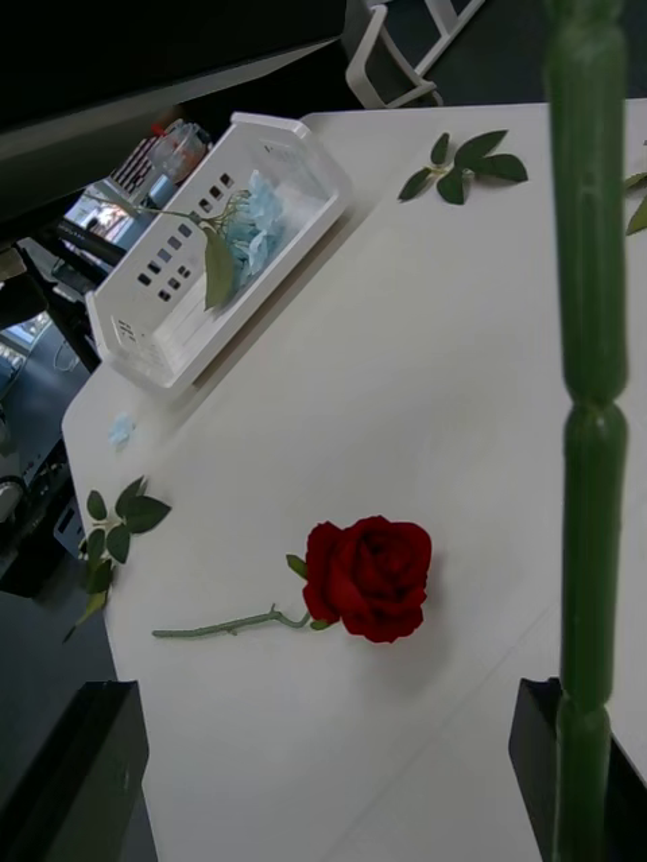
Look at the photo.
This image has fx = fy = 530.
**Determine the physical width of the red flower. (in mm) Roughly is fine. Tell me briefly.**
Looks like 78 mm.

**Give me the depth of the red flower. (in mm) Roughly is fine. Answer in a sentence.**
Its depth is about 327 mm.

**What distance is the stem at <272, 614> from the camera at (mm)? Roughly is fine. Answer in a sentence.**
The camera is 434 mm from the stem at <272, 614>.

